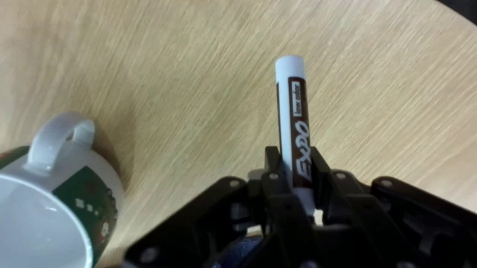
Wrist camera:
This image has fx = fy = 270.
the dark label located at (297, 83) max extent = 0.07 meters
the dark label located at (297, 83) distance from lens = 0.17 meters
farther object (the marker | the mug) = the mug
